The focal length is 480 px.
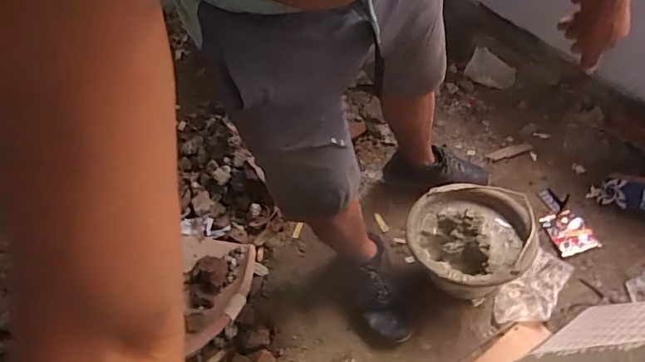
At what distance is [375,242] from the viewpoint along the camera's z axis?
3.426ft

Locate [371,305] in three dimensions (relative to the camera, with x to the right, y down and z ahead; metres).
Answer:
(0.108, 0.276, 1.072)

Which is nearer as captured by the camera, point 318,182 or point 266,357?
point 318,182

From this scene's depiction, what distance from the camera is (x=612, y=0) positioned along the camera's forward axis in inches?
21.14

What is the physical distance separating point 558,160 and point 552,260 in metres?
0.297

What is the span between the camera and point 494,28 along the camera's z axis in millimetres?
1556

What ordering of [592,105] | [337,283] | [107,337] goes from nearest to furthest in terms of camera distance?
1. [107,337]
2. [337,283]
3. [592,105]

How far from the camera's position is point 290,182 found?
0.685 meters

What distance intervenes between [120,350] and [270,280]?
0.913 m

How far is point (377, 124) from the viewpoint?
4.519 ft

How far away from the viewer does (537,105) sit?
1365 mm

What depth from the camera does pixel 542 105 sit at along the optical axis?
4.471ft

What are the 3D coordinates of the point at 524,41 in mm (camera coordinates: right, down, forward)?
(618, -427, 1479)

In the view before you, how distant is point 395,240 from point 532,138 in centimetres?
48.5

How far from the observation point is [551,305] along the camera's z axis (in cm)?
102.4

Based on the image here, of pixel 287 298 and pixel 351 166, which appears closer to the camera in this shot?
pixel 351 166

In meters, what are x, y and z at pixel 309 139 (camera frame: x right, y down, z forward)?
(-0.017, -0.055, 0.633)

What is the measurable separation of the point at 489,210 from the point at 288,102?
61.8 cm

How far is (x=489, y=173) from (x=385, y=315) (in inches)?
18.99

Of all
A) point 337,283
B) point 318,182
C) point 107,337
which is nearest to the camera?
point 107,337

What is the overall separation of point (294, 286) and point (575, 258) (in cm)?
64.2

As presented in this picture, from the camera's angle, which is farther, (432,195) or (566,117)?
(566,117)

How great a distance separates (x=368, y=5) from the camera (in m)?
0.555
